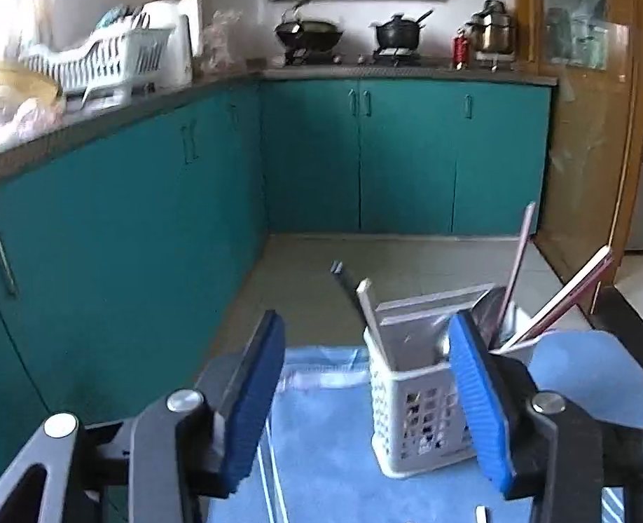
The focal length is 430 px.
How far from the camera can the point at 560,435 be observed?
0.209 feet

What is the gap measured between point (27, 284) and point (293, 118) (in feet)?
4.692

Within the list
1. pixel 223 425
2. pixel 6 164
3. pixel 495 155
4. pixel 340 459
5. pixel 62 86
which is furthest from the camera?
pixel 495 155

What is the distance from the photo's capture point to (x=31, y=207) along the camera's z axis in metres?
0.538

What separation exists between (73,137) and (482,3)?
6.946ft

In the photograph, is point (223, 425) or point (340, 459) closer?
point (223, 425)

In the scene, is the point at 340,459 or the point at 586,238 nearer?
the point at 340,459

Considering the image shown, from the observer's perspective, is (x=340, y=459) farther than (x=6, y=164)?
No

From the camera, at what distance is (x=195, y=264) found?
1.192 meters

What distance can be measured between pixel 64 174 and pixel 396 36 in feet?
5.334

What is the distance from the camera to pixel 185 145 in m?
1.080

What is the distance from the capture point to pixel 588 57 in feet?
4.120

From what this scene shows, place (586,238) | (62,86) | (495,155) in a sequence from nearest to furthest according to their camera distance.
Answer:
(62,86) < (586,238) < (495,155)

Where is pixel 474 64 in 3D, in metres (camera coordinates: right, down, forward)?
(0.776, -0.999, 1.947)

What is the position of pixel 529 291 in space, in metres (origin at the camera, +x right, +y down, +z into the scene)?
(0.814, 0.133, 1.562)

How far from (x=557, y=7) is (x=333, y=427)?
1914mm

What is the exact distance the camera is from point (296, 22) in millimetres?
1720

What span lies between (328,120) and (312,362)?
1.405 metres

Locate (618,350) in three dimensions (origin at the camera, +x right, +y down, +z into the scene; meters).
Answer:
(0.415, 0.141, 0.502)

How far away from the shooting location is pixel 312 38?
175.7 centimetres

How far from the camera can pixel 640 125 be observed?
3.529 ft

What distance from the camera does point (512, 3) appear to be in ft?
6.030

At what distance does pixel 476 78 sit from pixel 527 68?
0.480m
